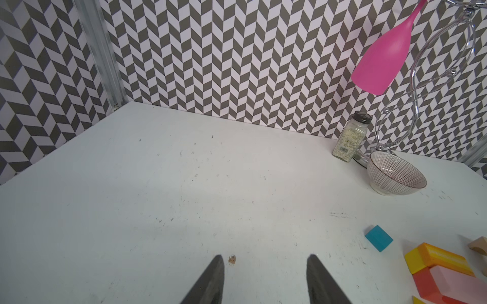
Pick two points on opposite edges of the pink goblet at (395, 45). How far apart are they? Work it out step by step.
True size ≈ 6.1 cm
Endpoints: (381, 36), (408, 53)
Apparent size = sqrt((408 - 381)^2 + (53 - 36)^2) = 32 px
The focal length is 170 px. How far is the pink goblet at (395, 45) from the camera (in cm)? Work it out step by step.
Distance from the camera = focal length * true size / apparent size = 170 * 6.1 / 32 = 32.4 cm
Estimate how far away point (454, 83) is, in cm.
49.6
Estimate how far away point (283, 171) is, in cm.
38.1
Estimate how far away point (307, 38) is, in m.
0.42
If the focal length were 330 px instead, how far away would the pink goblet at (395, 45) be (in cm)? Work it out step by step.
Distance from the camera = focal length * true size / apparent size = 330 * 6.1 / 32 = 62.9 cm
